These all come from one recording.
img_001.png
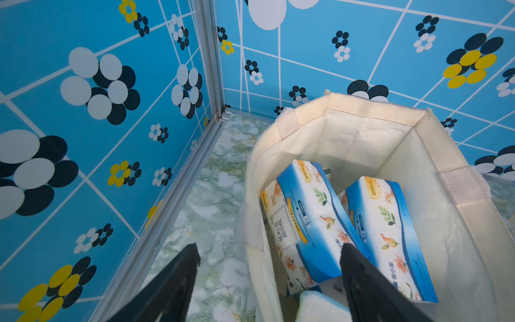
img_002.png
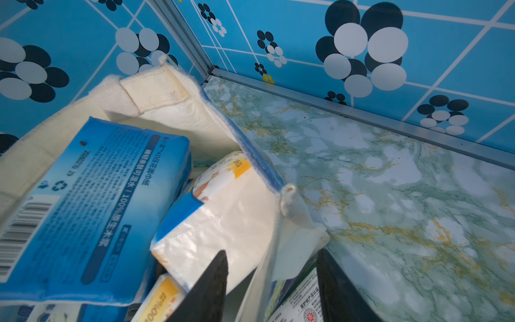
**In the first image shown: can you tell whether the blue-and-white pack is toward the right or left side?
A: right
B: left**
A

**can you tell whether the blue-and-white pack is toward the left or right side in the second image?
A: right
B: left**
B

